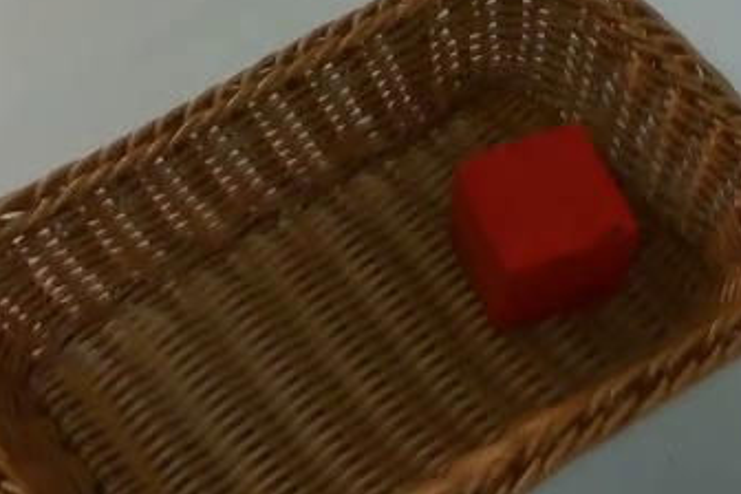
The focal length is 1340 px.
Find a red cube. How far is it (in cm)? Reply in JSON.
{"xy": [541, 219], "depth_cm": 47.2}
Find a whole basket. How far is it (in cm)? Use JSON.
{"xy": [219, 389], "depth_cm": 50.1}
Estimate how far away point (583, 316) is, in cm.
51.7
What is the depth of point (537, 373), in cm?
50.7
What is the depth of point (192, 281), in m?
0.524
